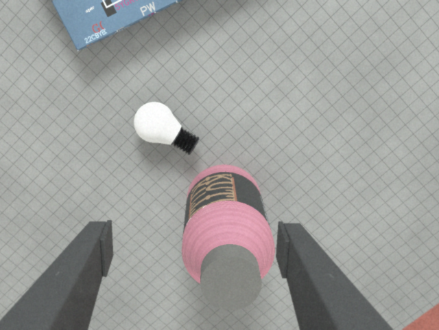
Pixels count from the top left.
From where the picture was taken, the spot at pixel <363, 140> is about 332 mm away.
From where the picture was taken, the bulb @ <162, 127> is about 301 mm away.
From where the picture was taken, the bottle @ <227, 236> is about 252 mm away.
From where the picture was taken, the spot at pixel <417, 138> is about 333 mm away.
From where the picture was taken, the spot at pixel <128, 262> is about 357 mm away.
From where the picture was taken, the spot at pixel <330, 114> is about 326 mm away.
